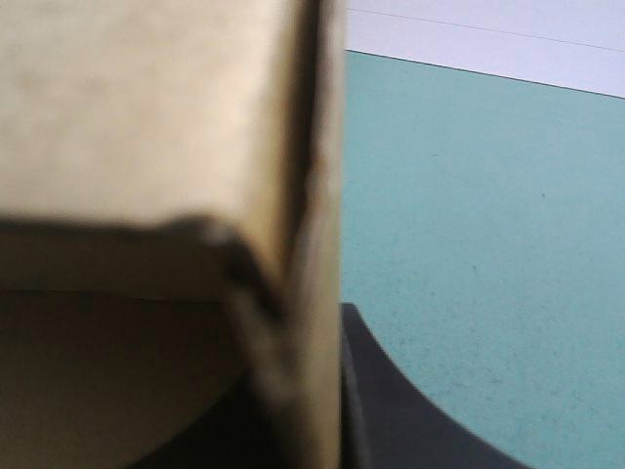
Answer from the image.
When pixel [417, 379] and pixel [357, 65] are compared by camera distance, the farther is pixel [357, 65].
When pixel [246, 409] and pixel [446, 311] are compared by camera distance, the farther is pixel [446, 311].
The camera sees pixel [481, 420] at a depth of 24.1 cm.
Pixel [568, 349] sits 27.1 cm from the camera.
